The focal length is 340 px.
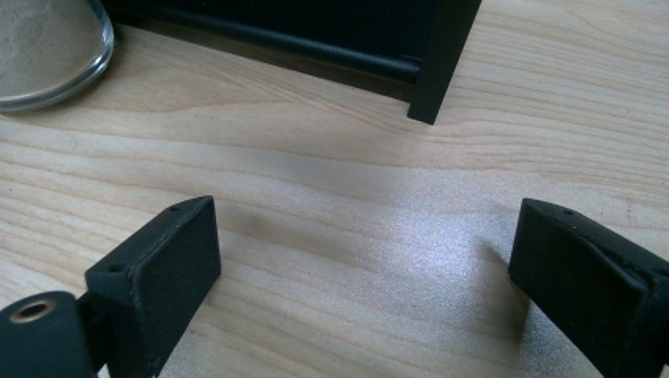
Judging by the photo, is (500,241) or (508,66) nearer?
(500,241)

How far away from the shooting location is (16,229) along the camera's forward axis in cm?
14.5

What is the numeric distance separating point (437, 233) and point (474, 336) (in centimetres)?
4.1

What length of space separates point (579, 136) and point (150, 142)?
210 millimetres

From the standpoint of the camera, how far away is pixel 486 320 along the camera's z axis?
0.418 feet

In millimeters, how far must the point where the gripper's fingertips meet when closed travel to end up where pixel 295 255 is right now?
41

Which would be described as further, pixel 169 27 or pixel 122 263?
pixel 169 27

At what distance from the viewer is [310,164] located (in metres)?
0.160

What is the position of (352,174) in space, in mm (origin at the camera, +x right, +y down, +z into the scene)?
(9, -7, 157)

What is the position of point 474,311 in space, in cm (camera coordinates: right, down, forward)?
(5.3, 4.6, 12.9)

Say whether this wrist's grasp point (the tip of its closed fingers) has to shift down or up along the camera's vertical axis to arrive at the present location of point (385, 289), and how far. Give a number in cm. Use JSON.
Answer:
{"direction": "down", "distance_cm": 3.0}

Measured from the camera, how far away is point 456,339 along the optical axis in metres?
0.125

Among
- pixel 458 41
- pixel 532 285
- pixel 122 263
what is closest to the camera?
pixel 122 263

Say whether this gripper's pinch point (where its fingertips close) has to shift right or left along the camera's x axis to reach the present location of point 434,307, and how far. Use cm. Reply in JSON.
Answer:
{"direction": "right", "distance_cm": 3.0}

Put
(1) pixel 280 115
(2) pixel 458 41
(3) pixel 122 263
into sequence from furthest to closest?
1. (1) pixel 280 115
2. (2) pixel 458 41
3. (3) pixel 122 263

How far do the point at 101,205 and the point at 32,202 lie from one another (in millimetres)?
31

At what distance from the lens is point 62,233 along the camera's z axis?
14.4 cm

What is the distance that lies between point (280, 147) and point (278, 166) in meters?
0.011

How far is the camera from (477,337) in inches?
4.91

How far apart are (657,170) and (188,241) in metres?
0.201

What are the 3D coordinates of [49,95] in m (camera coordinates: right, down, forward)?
(-0.137, -0.046, 0.164)

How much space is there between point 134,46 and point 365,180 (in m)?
0.157

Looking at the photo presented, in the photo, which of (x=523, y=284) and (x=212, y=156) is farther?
(x=212, y=156)

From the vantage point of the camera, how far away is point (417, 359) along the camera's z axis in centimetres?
12.2

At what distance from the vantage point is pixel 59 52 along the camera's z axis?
161 mm

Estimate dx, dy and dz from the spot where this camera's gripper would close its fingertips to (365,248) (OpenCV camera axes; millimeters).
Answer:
(4, 16, 28)

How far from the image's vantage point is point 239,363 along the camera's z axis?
0.122m
